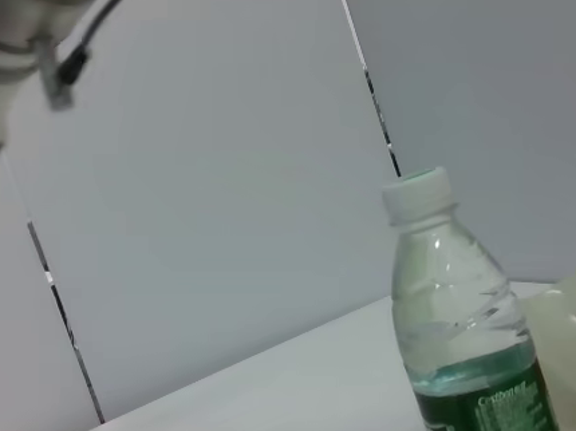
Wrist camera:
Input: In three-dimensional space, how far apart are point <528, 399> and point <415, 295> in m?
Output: approx. 0.067 meters
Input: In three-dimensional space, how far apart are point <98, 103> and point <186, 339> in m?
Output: approx. 0.263 meters
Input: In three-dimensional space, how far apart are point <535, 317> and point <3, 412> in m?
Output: approx. 0.531 meters
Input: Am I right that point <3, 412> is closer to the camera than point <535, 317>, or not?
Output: no
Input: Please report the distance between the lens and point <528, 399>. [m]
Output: approx. 0.358 meters
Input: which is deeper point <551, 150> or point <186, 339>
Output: point <186, 339>
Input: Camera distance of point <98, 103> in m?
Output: approx. 0.832 meters
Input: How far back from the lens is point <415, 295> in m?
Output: approx. 0.364 meters
